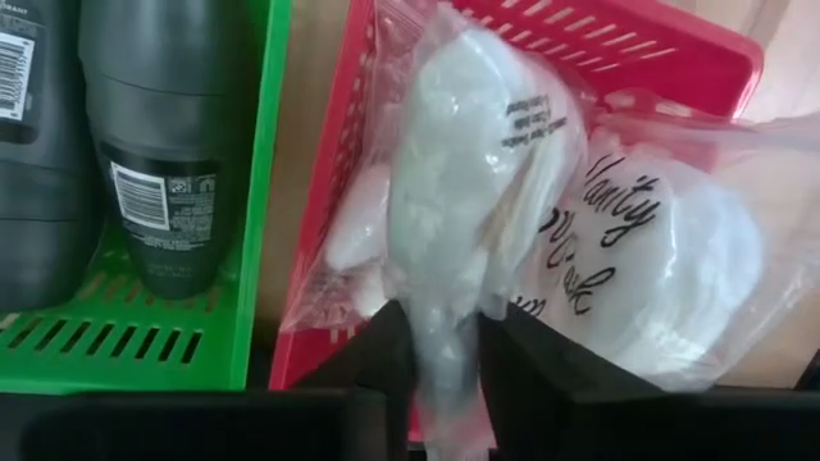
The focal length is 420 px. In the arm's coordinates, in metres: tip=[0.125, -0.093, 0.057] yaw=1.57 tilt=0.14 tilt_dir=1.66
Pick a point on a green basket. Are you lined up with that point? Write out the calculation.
Green basket: pixel (123, 339)
Spot straight below the gripper: (451, 306)
Error right in the picture ≈ -0.103 m
Error up in the picture ≈ -0.023 m
Picture right, in the arm's axes = (cos(yaw), sin(yaw)) = (cos(1.57), sin(1.57)) = (0.001, 1.000)
Picture up, in the arm's axes = (-sin(yaw), cos(yaw)) = (-1.000, 0.001)
Move = error right × picture right + error up × picture up = -0.103 × (0.001, 1.000) + (-0.023) × (-1.000, 0.001) = (0.023, -0.103) m
New position = tip + move = (0.125, -0.093) + (0.023, -0.103) = (0.148, -0.196) m
Length of the move = √(0.023² + (-0.103)²) = 0.106 m
Lined up (within 0.02 m)? 0.106 ≥ 0.02, so no
